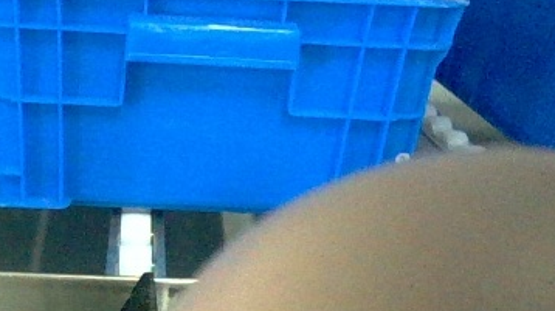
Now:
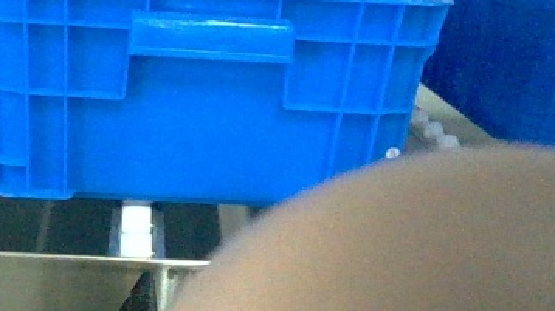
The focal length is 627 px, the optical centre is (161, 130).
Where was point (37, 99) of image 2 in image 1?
[31, 106]
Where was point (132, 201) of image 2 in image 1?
[131, 209]
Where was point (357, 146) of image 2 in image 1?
[365, 152]
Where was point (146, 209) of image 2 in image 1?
[146, 217]
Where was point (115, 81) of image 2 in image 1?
[112, 87]
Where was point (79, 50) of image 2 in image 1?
[74, 55]
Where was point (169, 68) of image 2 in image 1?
[169, 73]
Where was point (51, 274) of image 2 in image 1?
[44, 292]
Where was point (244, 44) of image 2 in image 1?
[247, 49]
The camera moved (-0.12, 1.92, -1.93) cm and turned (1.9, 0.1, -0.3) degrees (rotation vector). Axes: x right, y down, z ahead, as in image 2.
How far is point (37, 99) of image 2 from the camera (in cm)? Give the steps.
Match in image 1: (31, 106)
Lens distortion: small
Without the rotation = (31, 106) rotated by (-1.9, -0.1, 0.3) degrees = (30, 126)
Shift in y = 126 − 99 = 27 px
Pixels from centre = 126 − 130 = -4 px
Depth = (focal length × move down − pixels from centre × move ahead) / shift = (627 × 1.92 − (-4) × (-1.93)) / 27 = (1203.84 − 7.72) / 27 = 1196.12 / 27 = 44.3 cm
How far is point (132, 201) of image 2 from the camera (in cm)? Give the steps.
Match in image 1: (131, 209)
Lens distortion: small
Without the rotation = (131, 209) rotated by (-1.9, -0.1, 0.3) degrees = (129, 230)
Shift in y = 230 − 201 = 29 px
Pixels from centre = 230 − 130 = 100 px
Depth = (focal length × move down − pixels from centre × move ahead) / shift = (627 × 1.92 − 100 × (-1.93)) / 29 = (1203.84 − (-193)) / 29 = 1396.84 / 29 = 48.2 cm
